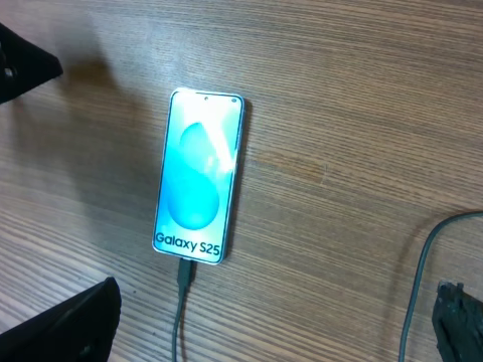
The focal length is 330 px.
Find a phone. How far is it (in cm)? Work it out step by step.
Location: (203, 132)
Endpoints: (188, 258), (208, 93)
Apparent size = √((208 - 188)² + (258 - 93)²) = 166 px
Real size ≈ 14.5 cm
Distance = focal length × real size / apparent size = 330 × 14.5 / 166 = 28.8 cm
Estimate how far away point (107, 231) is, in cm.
31.2
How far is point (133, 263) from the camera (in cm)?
30.6
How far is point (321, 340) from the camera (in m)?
0.269
